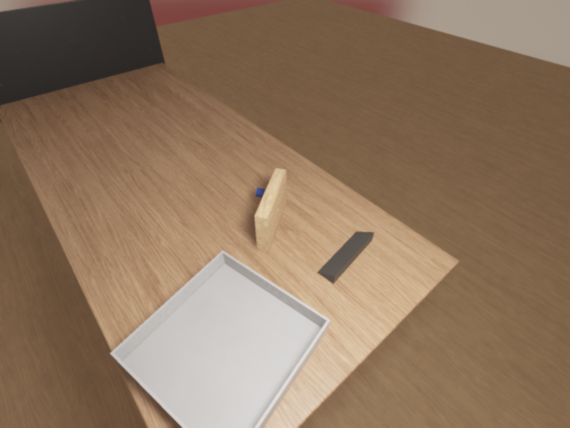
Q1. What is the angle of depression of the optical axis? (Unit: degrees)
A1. 46

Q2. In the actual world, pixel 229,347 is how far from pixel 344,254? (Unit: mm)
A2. 306

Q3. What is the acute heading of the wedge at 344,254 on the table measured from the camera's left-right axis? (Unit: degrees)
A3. 49

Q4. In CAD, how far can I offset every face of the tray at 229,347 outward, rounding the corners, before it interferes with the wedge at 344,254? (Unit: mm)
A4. 94

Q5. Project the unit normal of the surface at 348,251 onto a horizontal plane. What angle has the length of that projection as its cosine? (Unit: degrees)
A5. 56

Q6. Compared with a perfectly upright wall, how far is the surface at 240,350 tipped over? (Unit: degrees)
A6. 90

